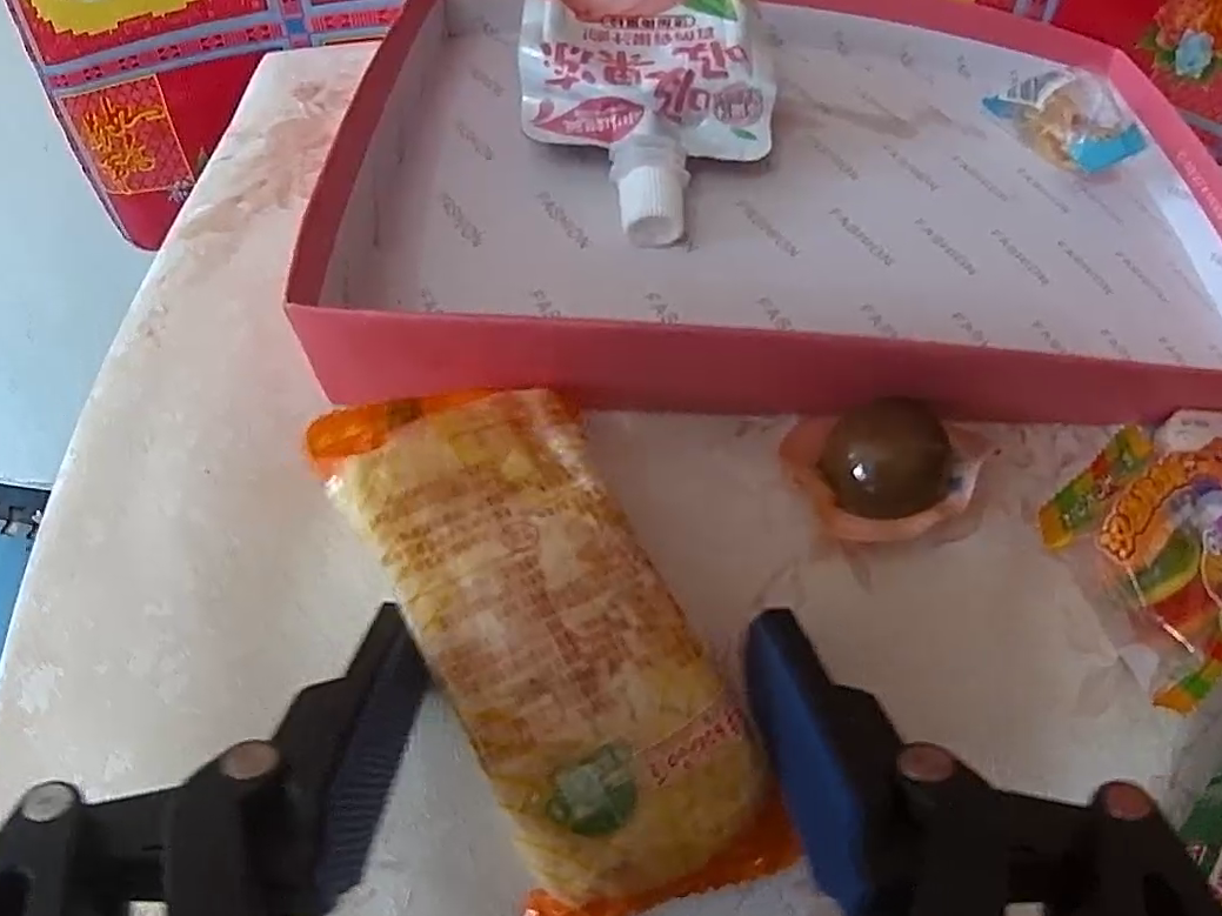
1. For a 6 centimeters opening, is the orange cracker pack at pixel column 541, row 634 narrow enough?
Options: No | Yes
Yes
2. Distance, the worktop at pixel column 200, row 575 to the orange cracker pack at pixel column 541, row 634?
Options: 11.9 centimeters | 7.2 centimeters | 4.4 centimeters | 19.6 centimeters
7.2 centimeters
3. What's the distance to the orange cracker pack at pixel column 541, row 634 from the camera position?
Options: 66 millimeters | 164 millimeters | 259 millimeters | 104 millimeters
104 millimeters
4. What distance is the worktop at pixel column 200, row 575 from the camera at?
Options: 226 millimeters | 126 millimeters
126 millimeters
